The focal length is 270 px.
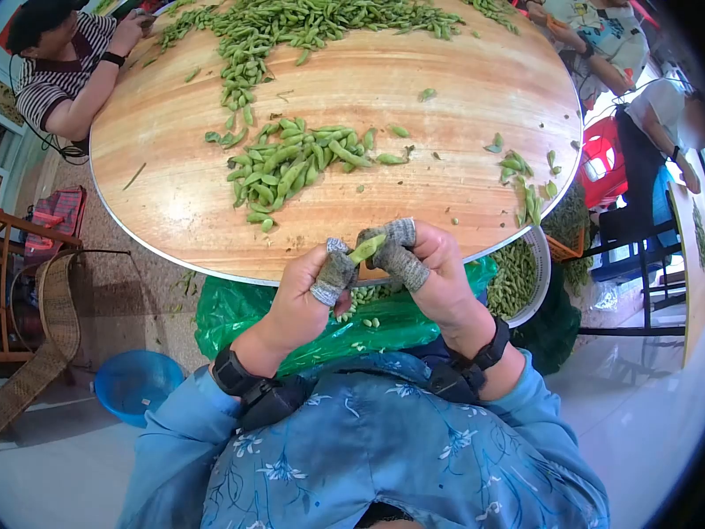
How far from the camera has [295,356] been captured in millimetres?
417

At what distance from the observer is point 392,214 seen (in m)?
0.299

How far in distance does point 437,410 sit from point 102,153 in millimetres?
652

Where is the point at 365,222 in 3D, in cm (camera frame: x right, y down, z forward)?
(1.5, -4.6, 29.7)

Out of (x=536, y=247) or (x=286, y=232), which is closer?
(x=286, y=232)

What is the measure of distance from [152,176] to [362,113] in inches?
12.66

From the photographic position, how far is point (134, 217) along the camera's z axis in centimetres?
30.2

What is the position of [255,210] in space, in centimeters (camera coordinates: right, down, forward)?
(-11.2, -6.2, 29.7)

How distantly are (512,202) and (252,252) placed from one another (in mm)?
330

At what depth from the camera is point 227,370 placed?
0.217m

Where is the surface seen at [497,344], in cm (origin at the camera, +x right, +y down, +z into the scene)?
(14.5, 7.8, 23.1)

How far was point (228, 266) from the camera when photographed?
0.954 ft

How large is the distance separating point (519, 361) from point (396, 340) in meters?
0.206

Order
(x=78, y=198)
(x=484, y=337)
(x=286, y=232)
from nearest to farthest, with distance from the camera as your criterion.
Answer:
(x=484, y=337) → (x=286, y=232) → (x=78, y=198)

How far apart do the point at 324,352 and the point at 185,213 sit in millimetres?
286

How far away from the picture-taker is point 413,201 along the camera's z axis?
0.302 metres

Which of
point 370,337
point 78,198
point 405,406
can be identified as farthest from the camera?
point 78,198

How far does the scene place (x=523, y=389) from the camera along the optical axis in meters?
0.231

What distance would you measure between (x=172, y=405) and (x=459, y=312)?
294 mm

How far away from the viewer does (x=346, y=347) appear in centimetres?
40.2

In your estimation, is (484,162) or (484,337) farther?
(484,162)

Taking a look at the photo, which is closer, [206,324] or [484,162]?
[484,162]

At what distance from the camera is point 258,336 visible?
0.221 m
